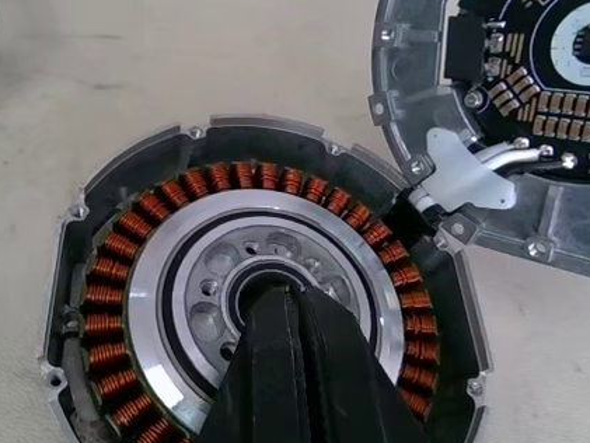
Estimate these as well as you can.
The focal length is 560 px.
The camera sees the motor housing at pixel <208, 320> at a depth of 0.109 metres.
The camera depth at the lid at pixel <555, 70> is 0.117 metres.
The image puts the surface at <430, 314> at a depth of 0.127 metres.
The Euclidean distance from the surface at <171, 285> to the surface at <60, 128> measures 0.065 metres.
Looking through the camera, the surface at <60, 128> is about 0.145 metres away.
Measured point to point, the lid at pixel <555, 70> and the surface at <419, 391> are 0.071 metres apart.
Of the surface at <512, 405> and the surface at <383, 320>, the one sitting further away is the surface at <512, 405>.
